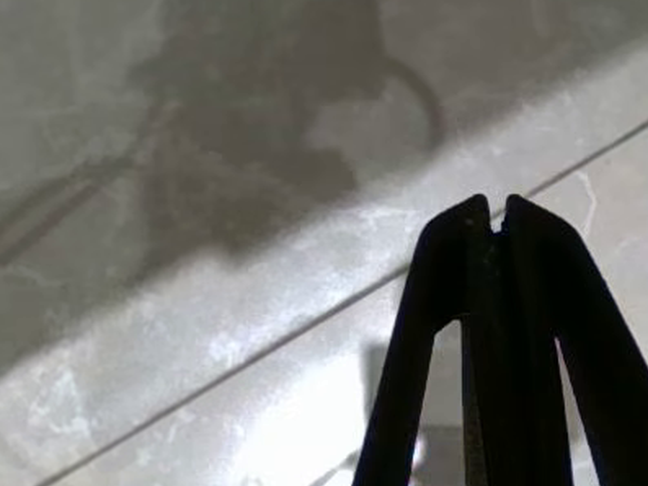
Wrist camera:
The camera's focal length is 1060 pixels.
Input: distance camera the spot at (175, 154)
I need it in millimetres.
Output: It's about 725 mm away.
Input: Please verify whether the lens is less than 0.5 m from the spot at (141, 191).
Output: no
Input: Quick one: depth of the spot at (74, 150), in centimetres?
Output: Roughly 73.1 cm.
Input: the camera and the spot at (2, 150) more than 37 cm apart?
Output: yes
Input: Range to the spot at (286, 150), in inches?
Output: I'd say 28.3 in.
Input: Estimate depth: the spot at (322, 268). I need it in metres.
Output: The depth is 0.705 m.
